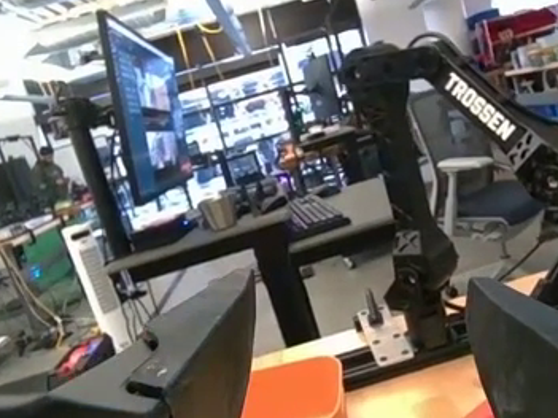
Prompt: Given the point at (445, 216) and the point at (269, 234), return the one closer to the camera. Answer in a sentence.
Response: The closer one is the point at (269, 234).

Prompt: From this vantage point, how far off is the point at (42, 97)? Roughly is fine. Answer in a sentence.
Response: It's 5.4m away.

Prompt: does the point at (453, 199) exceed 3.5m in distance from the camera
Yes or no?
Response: No

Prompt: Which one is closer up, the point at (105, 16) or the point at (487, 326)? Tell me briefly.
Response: The point at (487, 326), it seems.

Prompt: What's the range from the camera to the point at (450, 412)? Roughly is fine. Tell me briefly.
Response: Maybe 0.6m.

